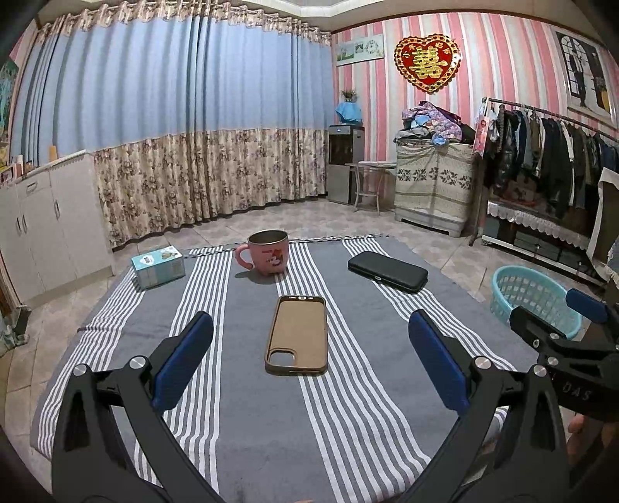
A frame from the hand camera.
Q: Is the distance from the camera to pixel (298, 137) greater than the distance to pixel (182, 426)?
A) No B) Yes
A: B
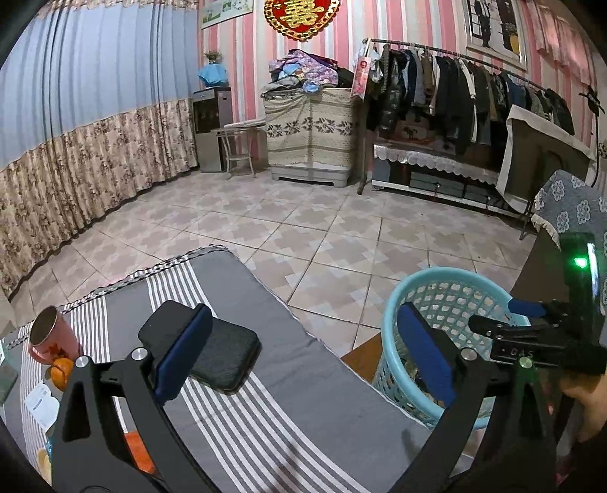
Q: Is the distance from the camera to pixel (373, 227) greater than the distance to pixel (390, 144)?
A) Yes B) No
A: B
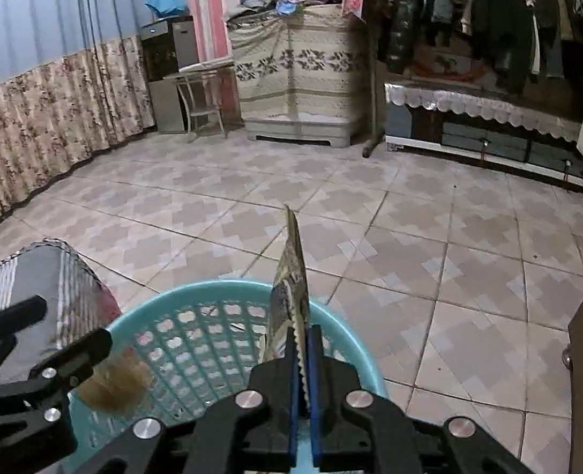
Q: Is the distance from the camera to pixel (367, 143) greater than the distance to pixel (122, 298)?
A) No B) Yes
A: B
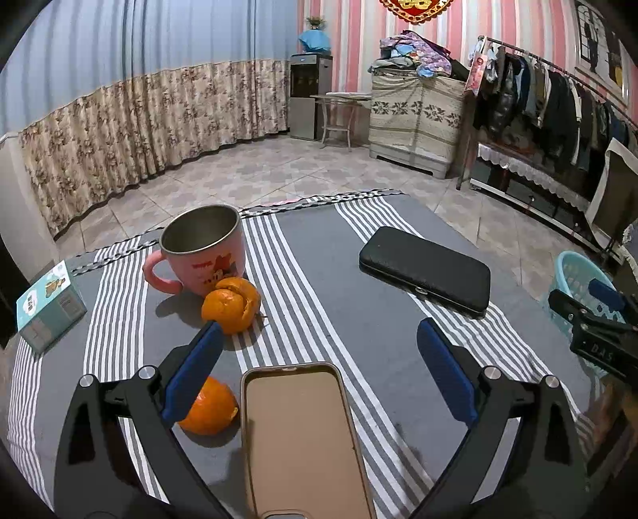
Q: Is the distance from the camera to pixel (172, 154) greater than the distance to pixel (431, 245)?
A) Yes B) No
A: A
